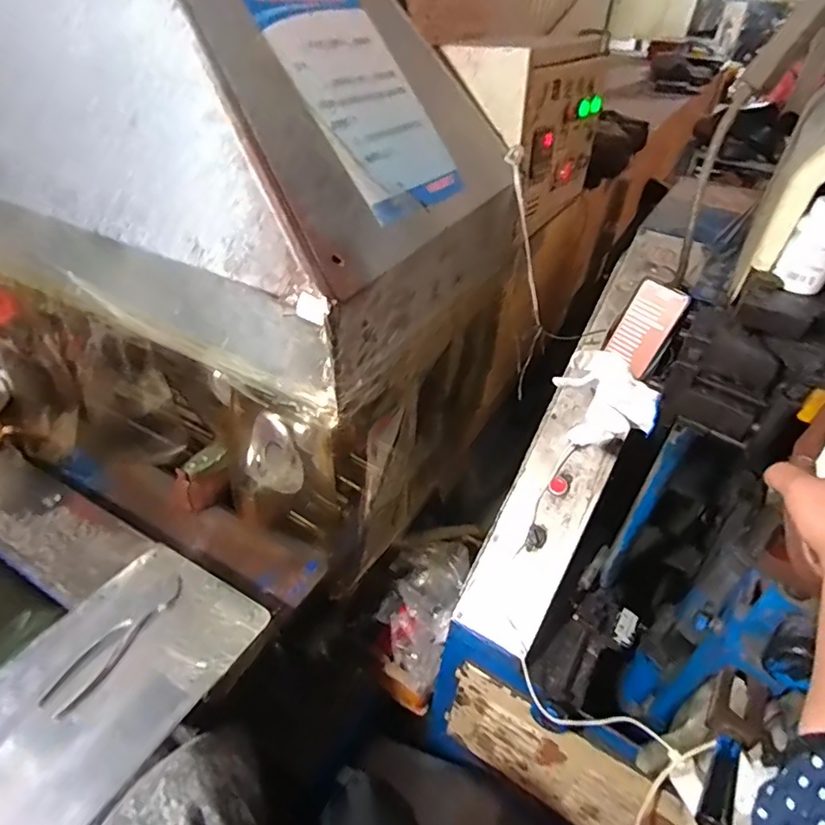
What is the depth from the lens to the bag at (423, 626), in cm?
112.9
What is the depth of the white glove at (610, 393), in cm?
70.4
